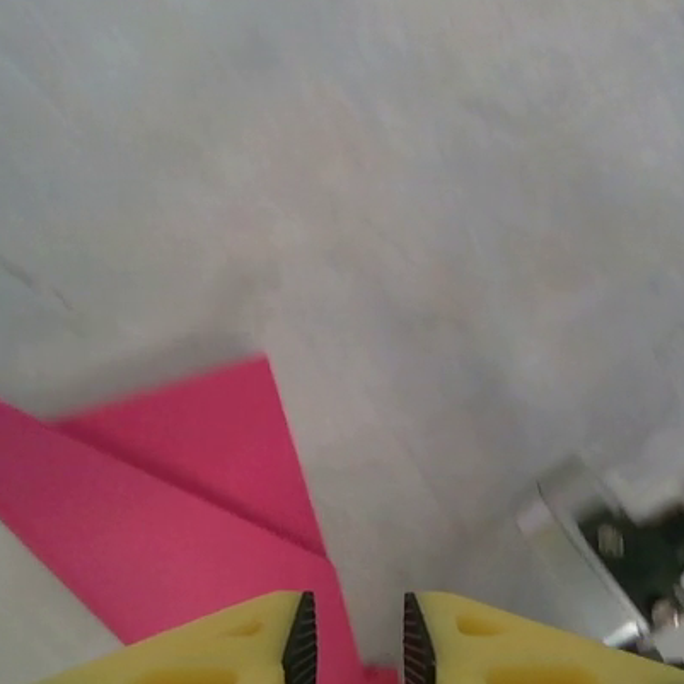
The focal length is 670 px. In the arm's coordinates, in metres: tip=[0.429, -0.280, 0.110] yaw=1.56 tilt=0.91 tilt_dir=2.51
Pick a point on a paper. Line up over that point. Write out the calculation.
Paper: pixel (157, 505)
Where the gripper would land: (139, 589)
Offset right in the picture ≈ 0.003 m
Offset up in the picture ≈ 0.020 m
Picture right, in the arm's axes = (cos(yaw), sin(yaw)) = (cos(1.56), sin(1.56)) = (0.011, 1.000)
Picture up, in the arm's axes = (-sin(yaw), cos(yaw)) = (-1.000, 0.011)
Move = offset right * picture right + offset up * picture up = 0.003 * (0.011, 1.000) + 0.020 * (-1.000, 0.011) = (-0.020, 0.003) m
New position = tip + move = (0.429, -0.280) + (-0.020, 0.003) = (0.409, -0.277) m
Length of the move = sqrt((-0.020)^2 + 0.003^2) = 0.02022 m
Lined up already (within 0.02 m)? 0.02022 >= 0.02, so no
